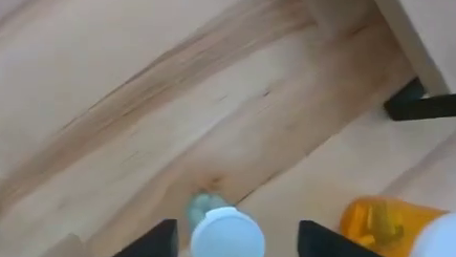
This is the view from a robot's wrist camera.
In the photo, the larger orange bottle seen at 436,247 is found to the right of the gripper.
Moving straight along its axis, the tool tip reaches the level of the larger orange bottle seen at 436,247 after 1.9cm.
